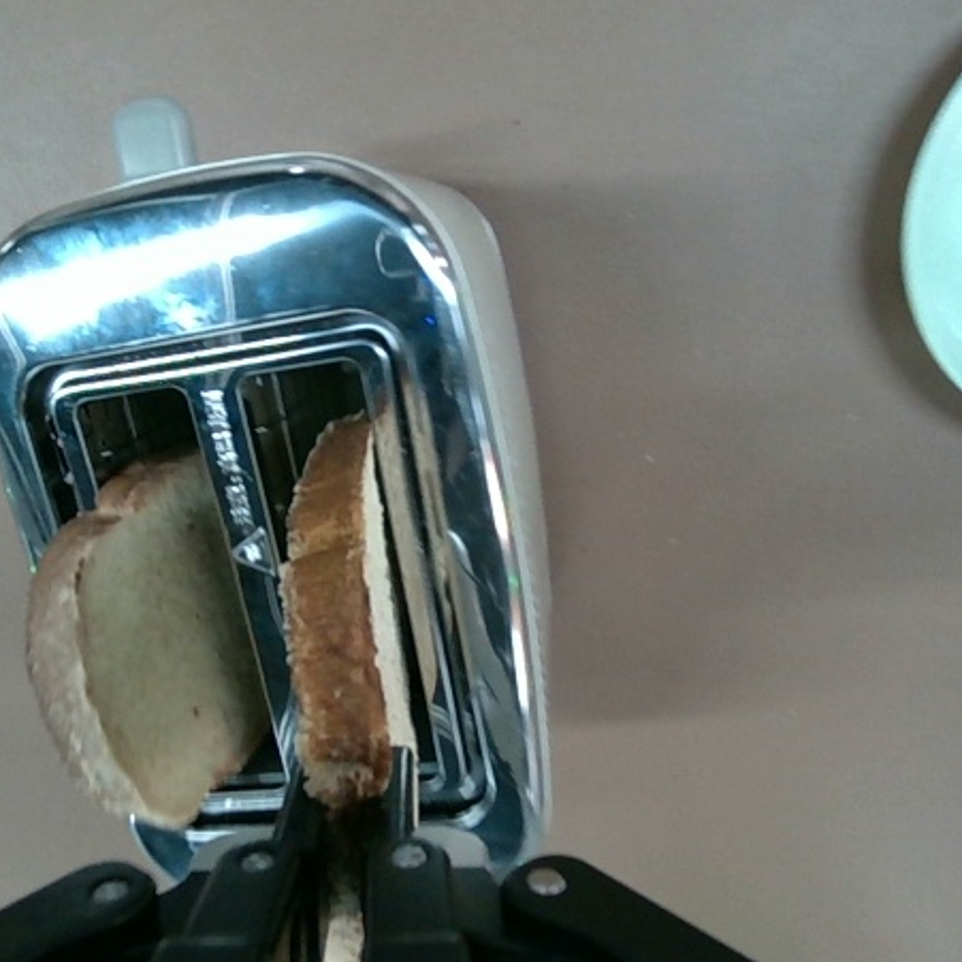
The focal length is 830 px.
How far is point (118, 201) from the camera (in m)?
0.225
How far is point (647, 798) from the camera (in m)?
0.465
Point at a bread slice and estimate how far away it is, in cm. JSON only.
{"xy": [141, 666], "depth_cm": 23.5}
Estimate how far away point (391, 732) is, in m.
0.145
